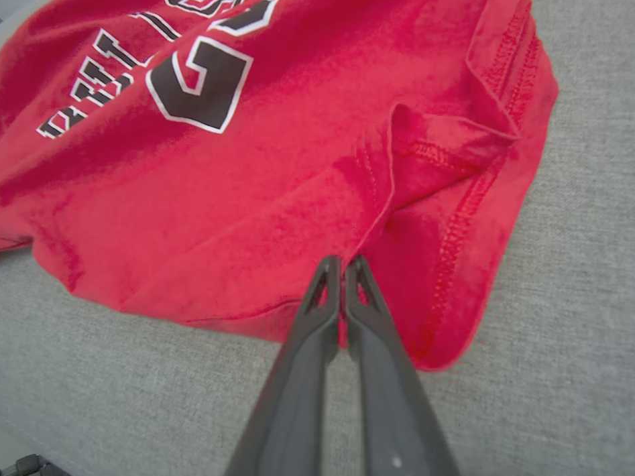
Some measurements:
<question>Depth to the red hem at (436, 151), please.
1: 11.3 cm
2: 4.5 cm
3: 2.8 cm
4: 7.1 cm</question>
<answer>1</answer>
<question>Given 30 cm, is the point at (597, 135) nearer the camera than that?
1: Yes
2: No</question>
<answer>1</answer>
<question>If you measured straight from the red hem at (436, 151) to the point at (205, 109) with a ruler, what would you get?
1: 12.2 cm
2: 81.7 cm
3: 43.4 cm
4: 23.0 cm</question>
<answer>1</answer>
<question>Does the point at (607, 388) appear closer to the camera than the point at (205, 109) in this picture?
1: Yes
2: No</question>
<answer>1</answer>
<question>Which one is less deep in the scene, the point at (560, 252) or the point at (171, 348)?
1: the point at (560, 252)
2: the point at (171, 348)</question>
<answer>1</answer>
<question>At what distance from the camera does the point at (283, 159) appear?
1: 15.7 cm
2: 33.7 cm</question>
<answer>1</answer>
